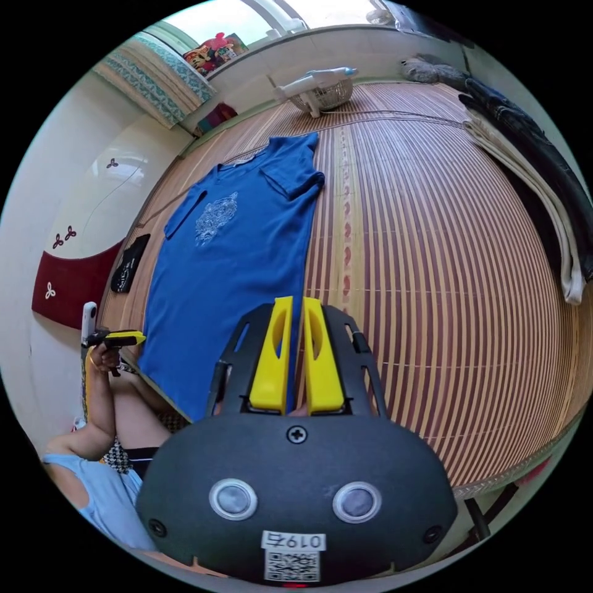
Q1. Check whether the distance from the camera to the spot at <180, 238> exceeds 100cm.
A1. No.

Q2. From the camera, how far is the spot at <425, 338> in cm? Answer in a sentence.
A2. The spot at <425, 338> appears at a camera distance of 18.0cm.

Q3. Figure out whether the spot at <167, 355> or the spot at <349, 223> is nearer the camera. Answer in a sentence.
A3. Between the spot at <349, 223> and the spot at <167, 355>, the lens is nearest to the spot at <349, 223>.

Q4. Is it the case that the spot at <397, 293> is closer to the camera than the spot at <328, 283>?
A4. Yes.

Q5. i need the depth for the spot at <398, 181>
Report lengths in cm. Answer in a sentence.
A5. The distance from the camera to the spot at <398, 181> is 24.9cm.

Q6. how far between the spot at <398, 181> and the spot at <167, 355>
Report lengths in cm. Answer in a sentence.
A6. The spot at <398, 181> and the spot at <167, 355> sit about 69.5cm from each other.

